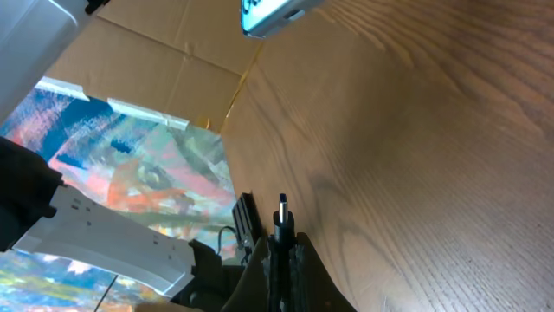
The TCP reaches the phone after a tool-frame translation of 0.002 meters to the left, 0.075 meters up and 0.028 meters forward.
